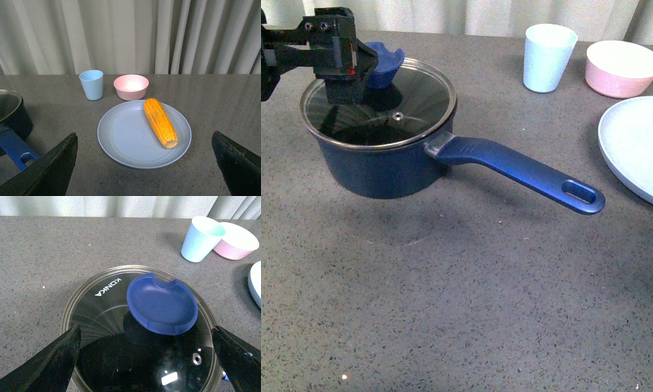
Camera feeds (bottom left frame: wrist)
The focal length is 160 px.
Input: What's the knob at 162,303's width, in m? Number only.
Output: 0.058
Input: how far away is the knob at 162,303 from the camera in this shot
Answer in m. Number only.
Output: 0.138
